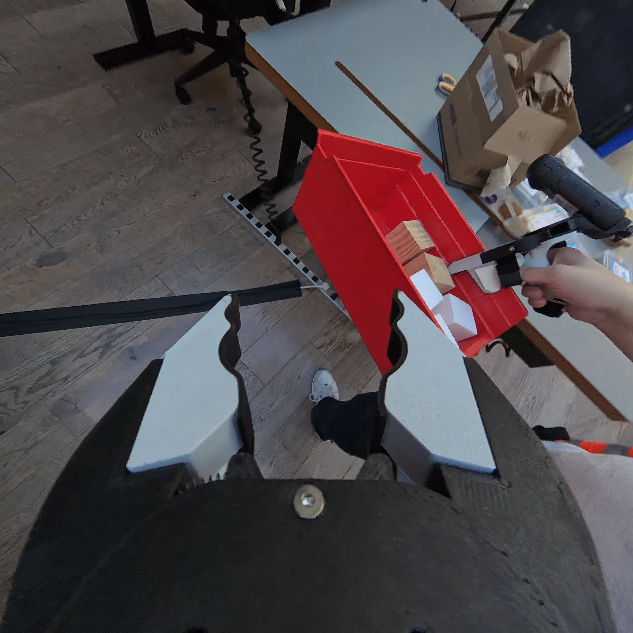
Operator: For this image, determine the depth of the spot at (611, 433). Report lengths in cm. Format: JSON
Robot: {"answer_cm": 154.5}
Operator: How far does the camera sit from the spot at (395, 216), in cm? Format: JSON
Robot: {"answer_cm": 45.1}
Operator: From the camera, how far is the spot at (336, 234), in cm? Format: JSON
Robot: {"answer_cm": 31.2}
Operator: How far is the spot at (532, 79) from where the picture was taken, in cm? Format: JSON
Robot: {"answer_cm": 50.7}
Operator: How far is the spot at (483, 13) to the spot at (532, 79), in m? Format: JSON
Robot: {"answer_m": 3.521}
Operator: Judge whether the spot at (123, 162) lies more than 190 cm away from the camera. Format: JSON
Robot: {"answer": false}
